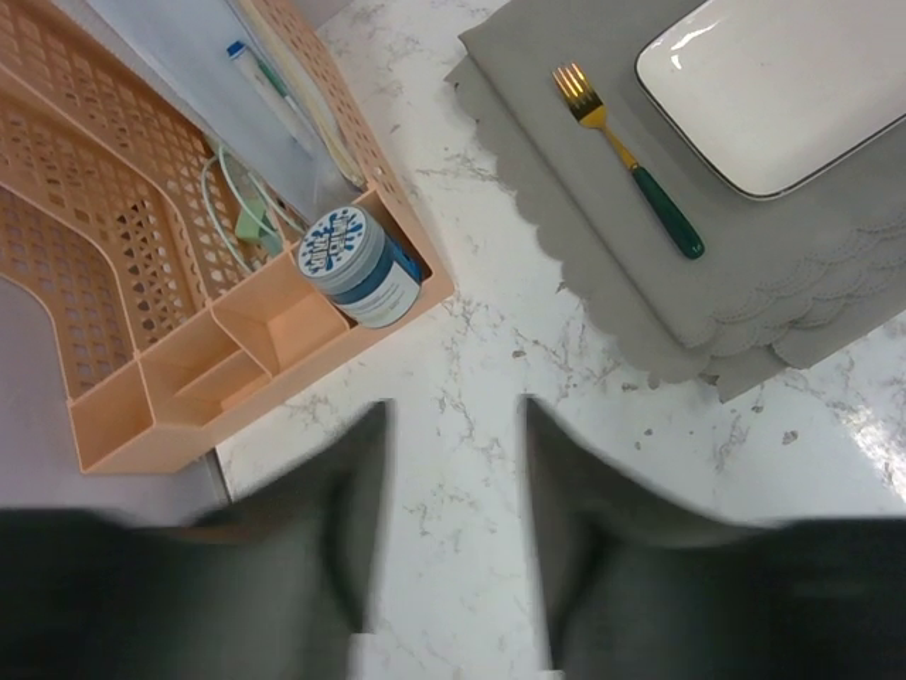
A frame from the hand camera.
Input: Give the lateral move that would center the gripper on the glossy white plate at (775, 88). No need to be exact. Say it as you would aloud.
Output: right twenty-two centimetres
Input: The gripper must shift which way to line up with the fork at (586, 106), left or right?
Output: right
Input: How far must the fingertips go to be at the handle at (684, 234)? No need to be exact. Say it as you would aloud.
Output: thirty centimetres
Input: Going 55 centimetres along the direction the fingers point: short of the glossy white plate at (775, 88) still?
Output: no
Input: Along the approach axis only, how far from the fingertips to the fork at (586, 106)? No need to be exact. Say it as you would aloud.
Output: thirty-four centimetres
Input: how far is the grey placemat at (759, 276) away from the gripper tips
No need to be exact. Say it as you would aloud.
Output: thirty centimetres
